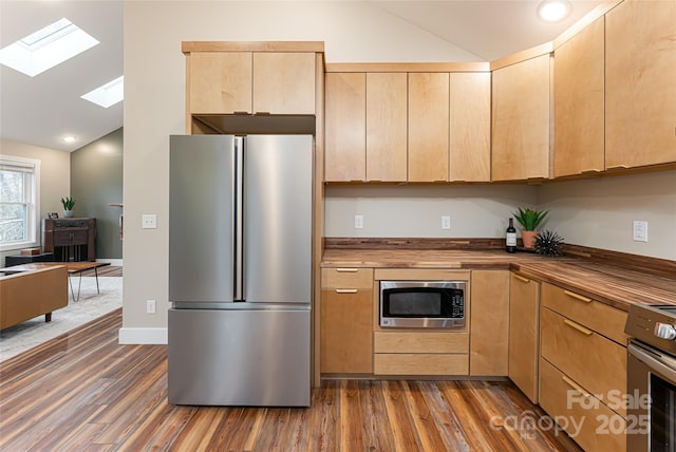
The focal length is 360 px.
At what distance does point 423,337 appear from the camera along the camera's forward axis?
2531 mm

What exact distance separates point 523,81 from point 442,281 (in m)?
1.58

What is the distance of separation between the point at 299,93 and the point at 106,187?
761 cm

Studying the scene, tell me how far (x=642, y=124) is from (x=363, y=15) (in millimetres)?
2337

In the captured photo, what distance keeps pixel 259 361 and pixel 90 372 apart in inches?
59.7

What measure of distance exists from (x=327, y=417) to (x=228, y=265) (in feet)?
3.64

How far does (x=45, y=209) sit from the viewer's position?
24.4 feet

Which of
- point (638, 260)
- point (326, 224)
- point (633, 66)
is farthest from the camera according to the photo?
point (326, 224)

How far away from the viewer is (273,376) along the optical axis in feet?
7.33

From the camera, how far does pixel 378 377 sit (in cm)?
260

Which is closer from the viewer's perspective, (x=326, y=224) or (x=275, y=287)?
(x=275, y=287)

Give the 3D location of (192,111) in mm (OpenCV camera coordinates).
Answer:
(-1029, -812, 2518)

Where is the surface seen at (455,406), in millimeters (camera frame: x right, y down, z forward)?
(757, 1157, 2283)

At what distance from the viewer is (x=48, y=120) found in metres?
6.29

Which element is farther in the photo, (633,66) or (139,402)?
(139,402)

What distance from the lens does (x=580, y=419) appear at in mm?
1734

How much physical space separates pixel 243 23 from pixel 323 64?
109 cm

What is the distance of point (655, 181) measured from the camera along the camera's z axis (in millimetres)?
2064

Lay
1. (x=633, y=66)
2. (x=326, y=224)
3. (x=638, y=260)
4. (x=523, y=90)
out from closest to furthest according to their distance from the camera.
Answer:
(x=633, y=66) < (x=638, y=260) < (x=523, y=90) < (x=326, y=224)

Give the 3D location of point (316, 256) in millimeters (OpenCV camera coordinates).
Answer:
(-153, 213, 2516)

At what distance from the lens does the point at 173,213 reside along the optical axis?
87.7 inches

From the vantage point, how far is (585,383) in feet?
5.58

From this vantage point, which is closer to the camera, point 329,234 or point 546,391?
point 546,391
